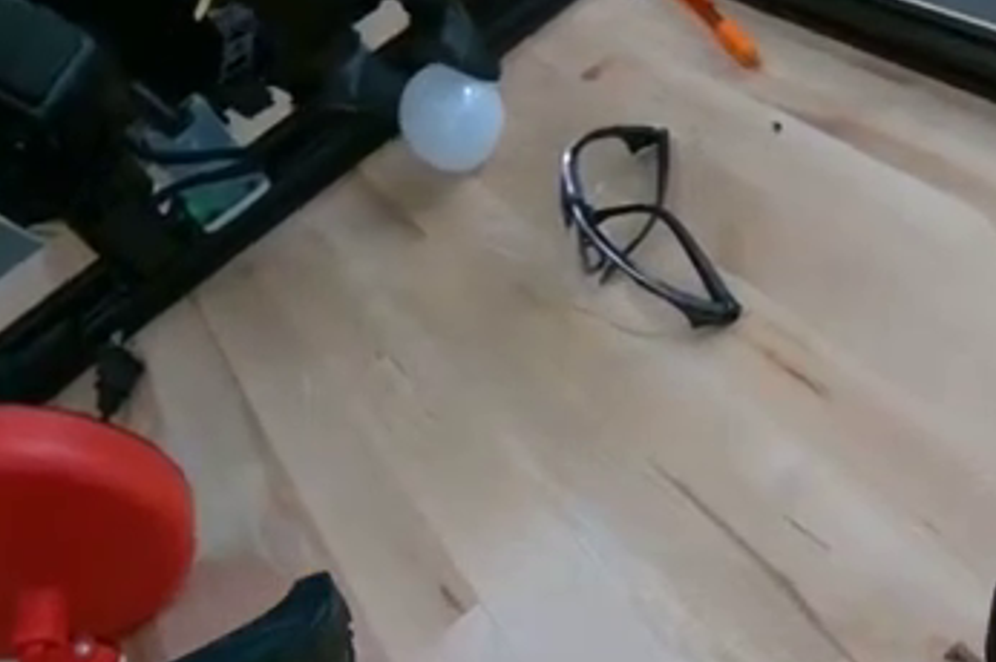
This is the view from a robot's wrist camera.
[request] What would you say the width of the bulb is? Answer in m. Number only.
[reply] 0.055
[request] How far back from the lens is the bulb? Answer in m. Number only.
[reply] 0.511
